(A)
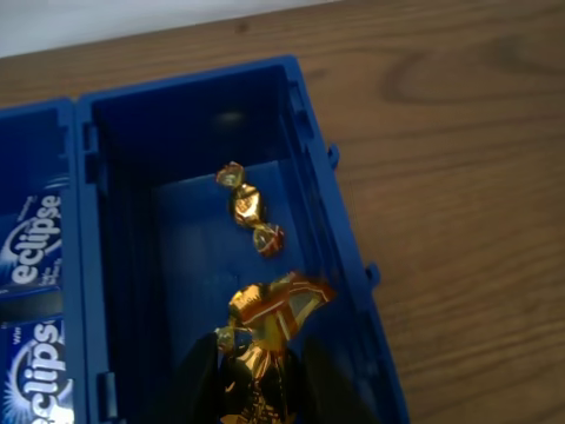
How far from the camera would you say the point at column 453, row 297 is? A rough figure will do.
220 millimetres or so.

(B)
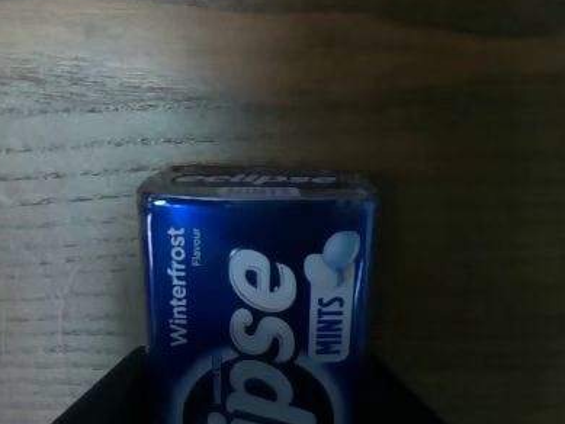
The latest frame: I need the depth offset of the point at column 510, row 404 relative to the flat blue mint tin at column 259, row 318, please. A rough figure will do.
The point at column 510, row 404 sits 34 millimetres further back.

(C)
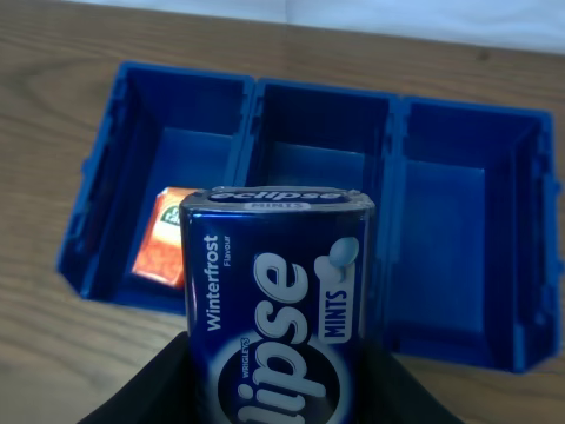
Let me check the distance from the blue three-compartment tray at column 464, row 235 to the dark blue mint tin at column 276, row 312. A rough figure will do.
Somewhere around 276 millimetres.

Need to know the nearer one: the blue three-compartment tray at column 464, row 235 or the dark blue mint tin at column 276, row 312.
The nearer one is the dark blue mint tin.

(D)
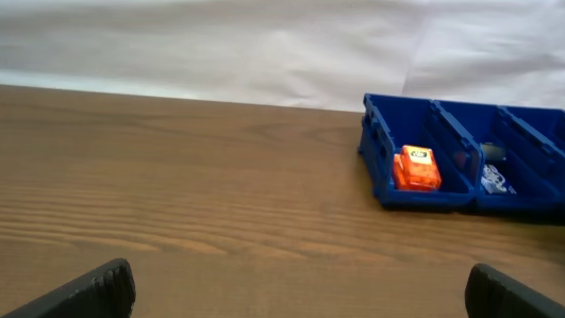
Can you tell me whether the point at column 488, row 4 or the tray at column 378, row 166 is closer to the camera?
It's the tray at column 378, row 166.

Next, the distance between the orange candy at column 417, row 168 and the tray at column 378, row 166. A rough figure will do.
They're about 43 millimetres apart.

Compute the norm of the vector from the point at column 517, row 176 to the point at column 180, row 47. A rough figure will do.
~530 millimetres

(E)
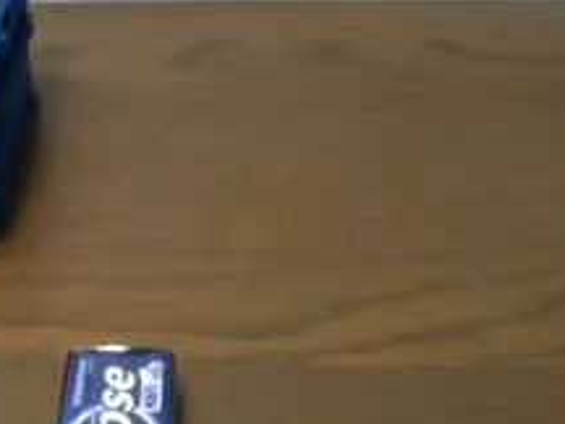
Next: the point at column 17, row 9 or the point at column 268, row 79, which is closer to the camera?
The point at column 17, row 9.

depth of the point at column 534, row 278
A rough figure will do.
The point at column 534, row 278 sits about 384 millimetres away.

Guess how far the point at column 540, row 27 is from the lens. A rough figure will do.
Around 586 millimetres.

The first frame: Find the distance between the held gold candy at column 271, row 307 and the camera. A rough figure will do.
Roughly 92 millimetres from the viewpoint.

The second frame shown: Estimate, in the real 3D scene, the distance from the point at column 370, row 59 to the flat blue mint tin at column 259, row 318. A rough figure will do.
approx 55 millimetres

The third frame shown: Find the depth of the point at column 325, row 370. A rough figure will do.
The camera is 76 millimetres from the point at column 325, row 370.

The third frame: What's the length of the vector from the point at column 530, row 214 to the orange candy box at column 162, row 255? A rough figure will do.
Around 249 millimetres, point to point.

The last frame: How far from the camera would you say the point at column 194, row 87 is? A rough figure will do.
That's 503 millimetres.

